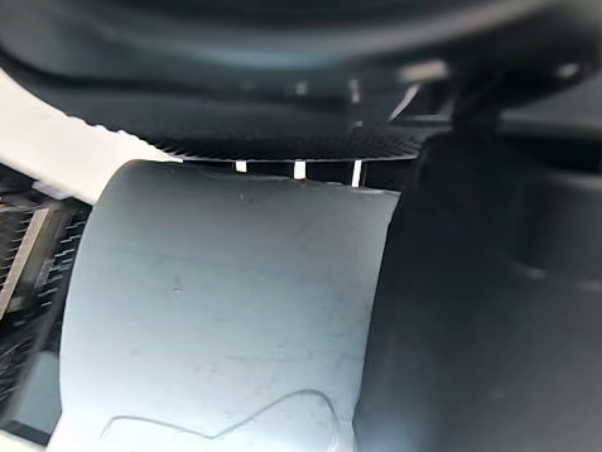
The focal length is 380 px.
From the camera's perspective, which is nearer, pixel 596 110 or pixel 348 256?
pixel 596 110

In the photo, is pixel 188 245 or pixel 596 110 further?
pixel 188 245

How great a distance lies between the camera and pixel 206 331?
6.8 centimetres

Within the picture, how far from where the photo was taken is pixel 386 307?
62 mm

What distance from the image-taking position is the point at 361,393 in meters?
0.066

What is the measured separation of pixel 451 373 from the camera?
49mm

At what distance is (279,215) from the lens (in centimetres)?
7.8

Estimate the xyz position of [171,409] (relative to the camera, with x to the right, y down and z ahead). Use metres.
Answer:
(-0.025, 0.035, 0.068)

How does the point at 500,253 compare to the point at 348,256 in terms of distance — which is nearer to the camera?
the point at 500,253

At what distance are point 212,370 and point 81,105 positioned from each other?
52mm

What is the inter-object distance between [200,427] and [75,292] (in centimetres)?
3.6

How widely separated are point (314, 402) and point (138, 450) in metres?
0.037

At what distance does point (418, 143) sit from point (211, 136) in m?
0.038

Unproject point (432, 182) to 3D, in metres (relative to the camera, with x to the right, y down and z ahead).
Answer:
(0.019, -0.006, 0.055)

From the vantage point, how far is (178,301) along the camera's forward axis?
0.070 m

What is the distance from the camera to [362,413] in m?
0.065

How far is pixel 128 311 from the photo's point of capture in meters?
0.070

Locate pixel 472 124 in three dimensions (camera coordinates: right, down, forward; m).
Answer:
(0.023, -0.014, 0.054)

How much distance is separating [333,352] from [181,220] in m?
0.040

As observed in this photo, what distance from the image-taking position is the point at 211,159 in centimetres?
9.0

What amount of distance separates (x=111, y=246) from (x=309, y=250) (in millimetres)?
40
